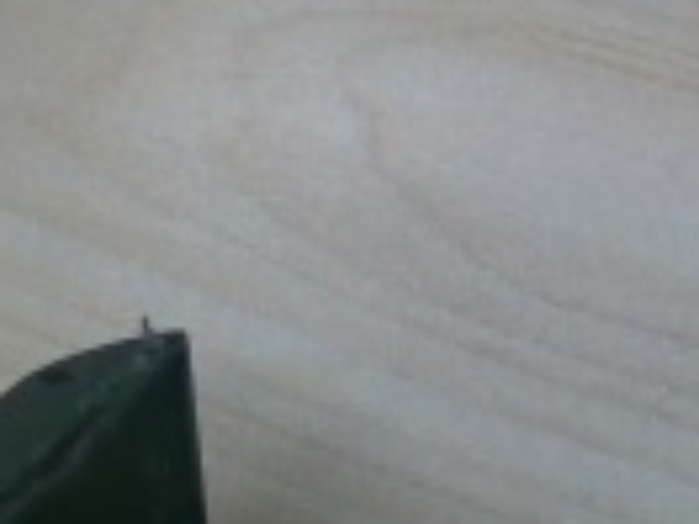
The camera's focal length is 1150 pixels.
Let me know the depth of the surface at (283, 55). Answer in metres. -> Maybe 0.133 metres.
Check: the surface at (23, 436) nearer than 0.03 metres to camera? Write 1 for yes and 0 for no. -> 0
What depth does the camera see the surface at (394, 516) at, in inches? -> Close to 4.1 inches.
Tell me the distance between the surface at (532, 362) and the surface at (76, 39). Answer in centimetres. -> ~6.6 centimetres
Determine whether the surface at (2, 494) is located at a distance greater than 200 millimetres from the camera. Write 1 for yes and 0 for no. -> 0
